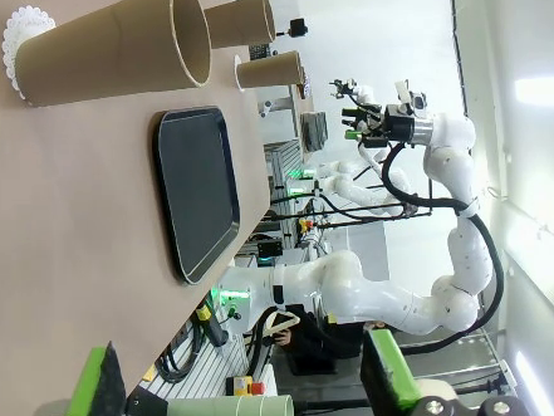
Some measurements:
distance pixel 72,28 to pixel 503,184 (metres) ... 4.33
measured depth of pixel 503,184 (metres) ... 3.98
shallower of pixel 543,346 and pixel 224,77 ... pixel 224,77
